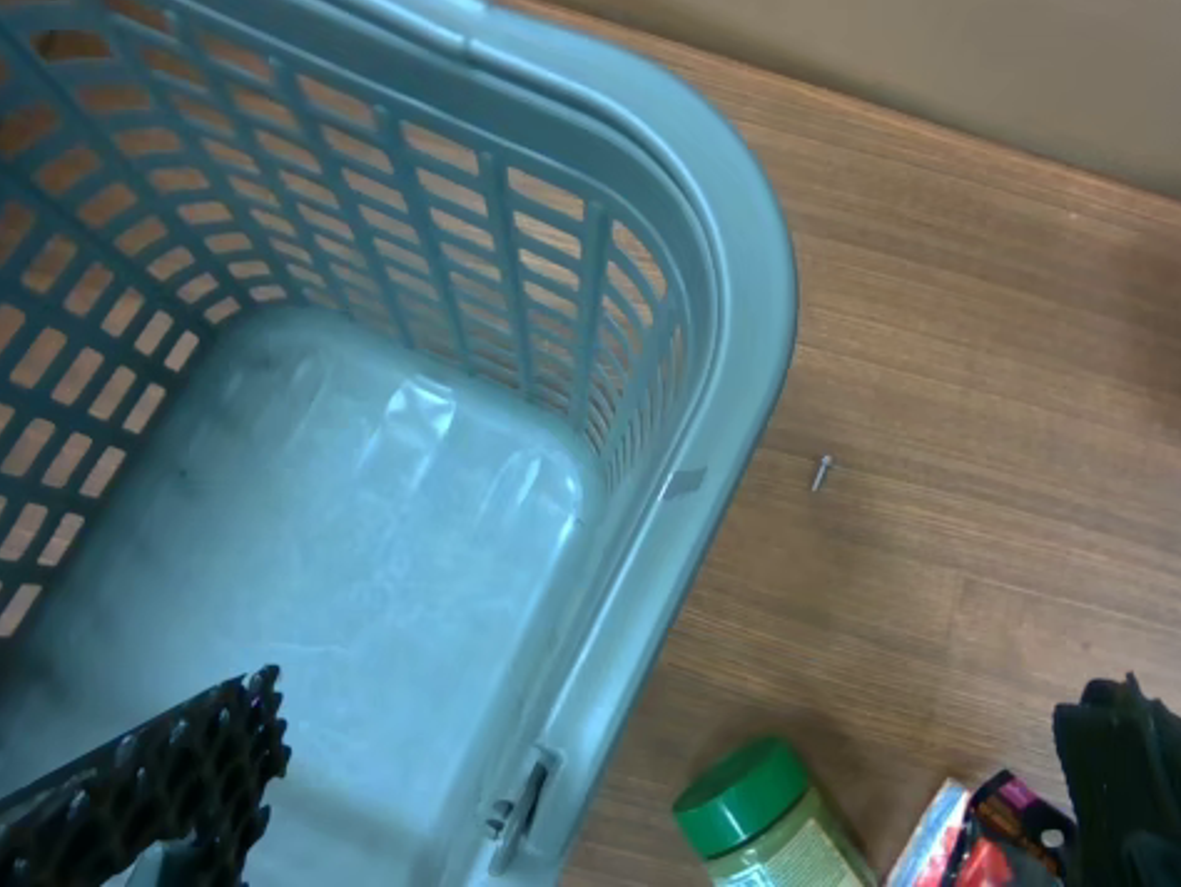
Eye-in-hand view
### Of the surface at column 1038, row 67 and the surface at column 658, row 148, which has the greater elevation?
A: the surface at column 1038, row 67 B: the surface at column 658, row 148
B

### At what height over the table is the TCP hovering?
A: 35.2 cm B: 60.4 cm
A

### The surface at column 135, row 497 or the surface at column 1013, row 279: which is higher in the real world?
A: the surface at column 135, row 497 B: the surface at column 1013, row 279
A

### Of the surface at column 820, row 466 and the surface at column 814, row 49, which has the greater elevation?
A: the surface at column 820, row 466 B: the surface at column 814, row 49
B

